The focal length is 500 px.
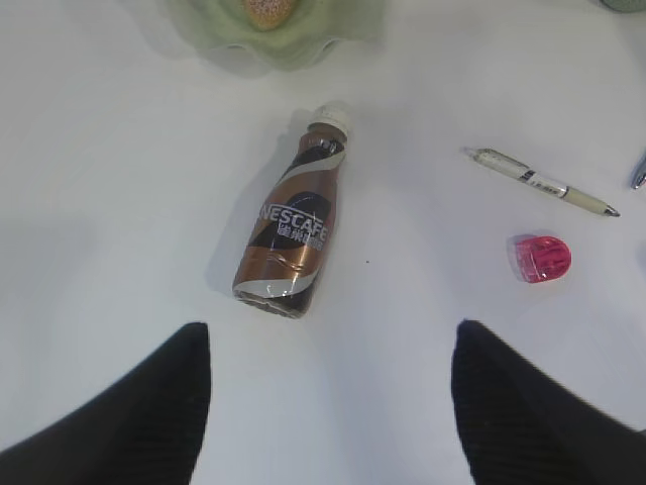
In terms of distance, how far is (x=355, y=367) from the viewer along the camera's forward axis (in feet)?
1.293

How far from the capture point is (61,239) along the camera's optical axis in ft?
1.254

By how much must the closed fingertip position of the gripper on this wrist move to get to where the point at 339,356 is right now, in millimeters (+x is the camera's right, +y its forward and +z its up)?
(10, 273, -72)

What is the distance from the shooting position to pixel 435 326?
409mm

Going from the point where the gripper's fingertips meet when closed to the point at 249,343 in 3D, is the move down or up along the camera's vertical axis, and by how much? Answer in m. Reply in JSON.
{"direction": "down", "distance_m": 0.059}

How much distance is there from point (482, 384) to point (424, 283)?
321mm

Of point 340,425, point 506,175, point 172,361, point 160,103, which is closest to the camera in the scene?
point 172,361

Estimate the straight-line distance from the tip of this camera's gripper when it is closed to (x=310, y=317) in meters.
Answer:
0.280

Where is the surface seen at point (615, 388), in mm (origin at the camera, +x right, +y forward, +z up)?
(245, 421, -137)

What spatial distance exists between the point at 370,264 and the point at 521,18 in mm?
283

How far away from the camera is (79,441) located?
0.235ft

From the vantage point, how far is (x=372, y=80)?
44.6 centimetres

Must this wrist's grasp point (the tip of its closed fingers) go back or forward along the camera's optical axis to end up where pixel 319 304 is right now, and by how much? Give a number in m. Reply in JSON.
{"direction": "forward", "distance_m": 0.279}

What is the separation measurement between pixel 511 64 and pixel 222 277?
32.8 centimetres

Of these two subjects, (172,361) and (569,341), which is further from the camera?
(569,341)

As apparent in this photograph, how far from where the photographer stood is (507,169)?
438 millimetres

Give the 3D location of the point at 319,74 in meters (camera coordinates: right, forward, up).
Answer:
(-0.004, 0.440, 0.134)

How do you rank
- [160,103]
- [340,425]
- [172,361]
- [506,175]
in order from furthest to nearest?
[506,175] > [160,103] > [340,425] > [172,361]

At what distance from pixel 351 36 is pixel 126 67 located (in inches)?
7.72

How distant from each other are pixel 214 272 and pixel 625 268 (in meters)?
0.357

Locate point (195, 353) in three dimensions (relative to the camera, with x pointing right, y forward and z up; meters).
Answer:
(-0.027, 0.105, -0.027)

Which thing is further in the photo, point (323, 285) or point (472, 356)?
point (323, 285)

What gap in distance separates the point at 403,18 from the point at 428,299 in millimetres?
258

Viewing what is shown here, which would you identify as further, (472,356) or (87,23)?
(87,23)

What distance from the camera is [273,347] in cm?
38.8

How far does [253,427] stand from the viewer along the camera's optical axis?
37.5cm

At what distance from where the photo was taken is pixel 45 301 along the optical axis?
0.372 metres
